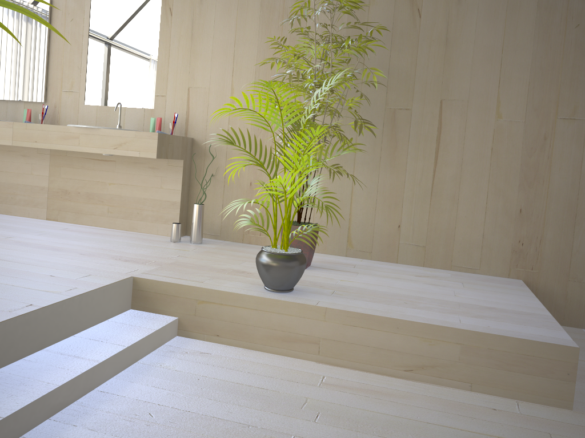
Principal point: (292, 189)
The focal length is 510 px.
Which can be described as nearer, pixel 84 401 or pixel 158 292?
pixel 84 401

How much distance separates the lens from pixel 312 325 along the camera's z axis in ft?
7.72

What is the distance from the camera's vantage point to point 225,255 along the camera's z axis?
3335 millimetres

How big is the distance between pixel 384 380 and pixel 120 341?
1151 millimetres

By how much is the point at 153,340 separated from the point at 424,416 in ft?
3.98

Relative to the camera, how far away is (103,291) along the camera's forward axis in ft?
7.75

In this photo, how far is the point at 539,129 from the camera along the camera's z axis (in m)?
3.31

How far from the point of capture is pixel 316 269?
315 cm

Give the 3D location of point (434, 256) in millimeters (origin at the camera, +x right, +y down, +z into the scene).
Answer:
(985, 470, 3508)

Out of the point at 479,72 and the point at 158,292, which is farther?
the point at 479,72

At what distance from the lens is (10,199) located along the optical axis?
427cm

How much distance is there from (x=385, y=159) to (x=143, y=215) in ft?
6.25

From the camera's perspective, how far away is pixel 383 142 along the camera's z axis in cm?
358

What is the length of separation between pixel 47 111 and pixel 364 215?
9.27 feet

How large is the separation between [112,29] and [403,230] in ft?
9.23

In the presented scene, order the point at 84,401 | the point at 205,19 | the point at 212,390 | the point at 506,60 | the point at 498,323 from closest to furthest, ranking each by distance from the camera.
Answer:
1. the point at 84,401
2. the point at 212,390
3. the point at 498,323
4. the point at 506,60
5. the point at 205,19

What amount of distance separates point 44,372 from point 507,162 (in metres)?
2.91

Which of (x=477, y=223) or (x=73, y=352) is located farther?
(x=477, y=223)

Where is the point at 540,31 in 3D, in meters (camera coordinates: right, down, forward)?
(1.62, -1.02, 3.29)

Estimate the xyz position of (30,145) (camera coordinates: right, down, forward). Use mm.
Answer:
(-1929, -317, 3725)

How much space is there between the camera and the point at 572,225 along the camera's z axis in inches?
129

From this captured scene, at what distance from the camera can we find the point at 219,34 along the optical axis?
3.88 meters

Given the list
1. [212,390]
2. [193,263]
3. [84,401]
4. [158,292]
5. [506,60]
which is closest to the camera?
[84,401]
